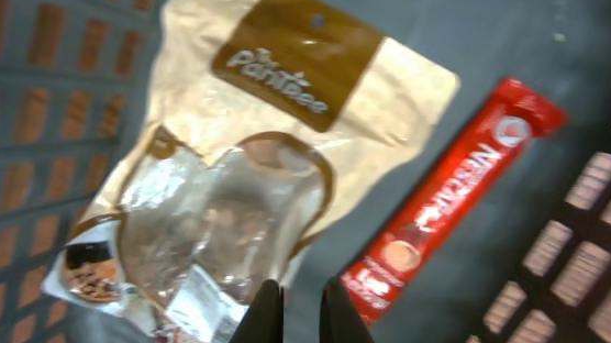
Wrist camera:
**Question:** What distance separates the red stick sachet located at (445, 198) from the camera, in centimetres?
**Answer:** about 19.2 centimetres

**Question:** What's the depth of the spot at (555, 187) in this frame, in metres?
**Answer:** about 0.176 metres

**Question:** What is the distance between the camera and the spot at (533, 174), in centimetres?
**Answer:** about 18.4 centimetres

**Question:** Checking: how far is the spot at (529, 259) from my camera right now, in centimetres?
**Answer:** about 17.3 centimetres

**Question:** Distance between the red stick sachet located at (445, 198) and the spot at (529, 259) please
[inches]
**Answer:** about 1.9 inches

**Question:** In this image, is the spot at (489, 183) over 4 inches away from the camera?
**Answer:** yes

